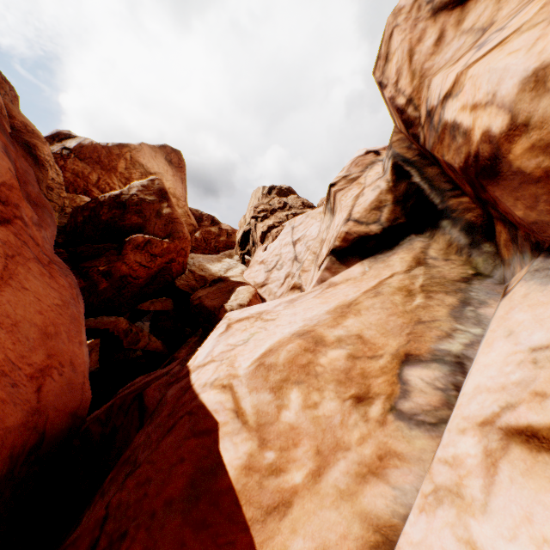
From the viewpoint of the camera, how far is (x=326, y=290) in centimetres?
705

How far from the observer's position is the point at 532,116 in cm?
305

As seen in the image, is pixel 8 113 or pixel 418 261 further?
pixel 8 113

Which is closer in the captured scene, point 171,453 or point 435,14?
point 171,453

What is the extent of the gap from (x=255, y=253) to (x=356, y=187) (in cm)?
2108

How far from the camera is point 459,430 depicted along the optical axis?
288cm

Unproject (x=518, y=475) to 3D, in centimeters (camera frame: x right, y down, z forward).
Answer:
(194, 160, 219)

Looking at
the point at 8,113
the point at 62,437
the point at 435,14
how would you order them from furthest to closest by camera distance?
the point at 8,113 → the point at 62,437 → the point at 435,14

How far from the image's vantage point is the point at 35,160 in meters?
23.6

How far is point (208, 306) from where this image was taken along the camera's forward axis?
24.4m

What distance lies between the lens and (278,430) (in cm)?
416

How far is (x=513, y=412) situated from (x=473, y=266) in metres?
4.18

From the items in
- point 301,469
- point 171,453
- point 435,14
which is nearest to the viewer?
point 301,469

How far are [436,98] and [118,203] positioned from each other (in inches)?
1050

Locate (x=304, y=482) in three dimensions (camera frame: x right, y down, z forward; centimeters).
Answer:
(39, 274, 364)

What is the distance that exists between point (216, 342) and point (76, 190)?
39303 millimetres

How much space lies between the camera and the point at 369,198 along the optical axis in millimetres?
7797

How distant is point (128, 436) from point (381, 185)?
919cm

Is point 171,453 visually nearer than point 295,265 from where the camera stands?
Yes

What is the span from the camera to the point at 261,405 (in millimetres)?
4492

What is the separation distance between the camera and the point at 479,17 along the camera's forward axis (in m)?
5.14

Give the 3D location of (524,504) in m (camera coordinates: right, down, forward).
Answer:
(1.87, 1.71, 2.05)

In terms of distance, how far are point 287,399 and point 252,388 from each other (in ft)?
2.13
